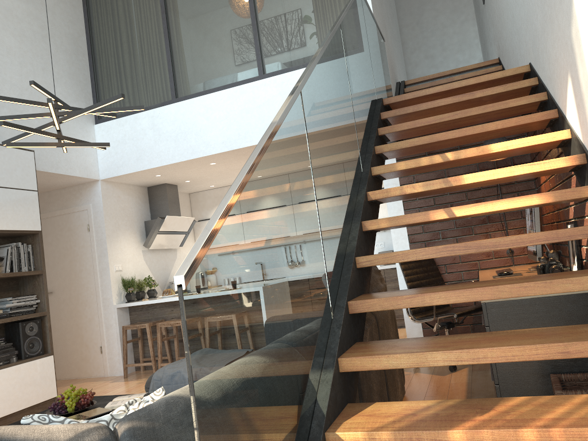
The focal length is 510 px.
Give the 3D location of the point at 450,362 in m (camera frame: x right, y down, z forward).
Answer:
(0.52, 0.47, 1.71)

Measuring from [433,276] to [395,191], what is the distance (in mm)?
2220

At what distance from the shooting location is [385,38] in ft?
19.5

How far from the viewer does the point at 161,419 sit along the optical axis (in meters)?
1.15

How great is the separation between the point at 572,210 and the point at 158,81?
15.6 ft

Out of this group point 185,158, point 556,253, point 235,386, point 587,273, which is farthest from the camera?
point 185,158

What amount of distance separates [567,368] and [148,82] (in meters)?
5.36

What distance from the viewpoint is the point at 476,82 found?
3.86m

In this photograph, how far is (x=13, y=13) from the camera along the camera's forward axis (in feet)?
17.9

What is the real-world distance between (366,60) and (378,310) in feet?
8.02

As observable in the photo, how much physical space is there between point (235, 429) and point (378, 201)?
1.96 m

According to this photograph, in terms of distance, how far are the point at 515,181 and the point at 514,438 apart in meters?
3.74

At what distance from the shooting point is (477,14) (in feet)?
27.1

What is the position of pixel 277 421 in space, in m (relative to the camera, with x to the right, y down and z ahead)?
(-0.05, 0.54, 1.38)

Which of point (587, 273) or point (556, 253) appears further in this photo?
point (556, 253)

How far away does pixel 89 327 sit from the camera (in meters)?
6.30

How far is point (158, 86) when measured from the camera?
20.1 ft

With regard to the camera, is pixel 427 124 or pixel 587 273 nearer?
pixel 587 273

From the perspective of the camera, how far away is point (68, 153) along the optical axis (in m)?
5.87

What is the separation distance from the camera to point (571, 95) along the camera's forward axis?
263 cm

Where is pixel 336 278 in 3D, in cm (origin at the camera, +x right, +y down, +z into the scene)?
(18, 25, 215)

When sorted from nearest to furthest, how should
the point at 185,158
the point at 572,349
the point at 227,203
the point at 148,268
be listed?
the point at 227,203 → the point at 572,349 → the point at 185,158 → the point at 148,268

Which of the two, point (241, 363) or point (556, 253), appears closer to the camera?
point (241, 363)
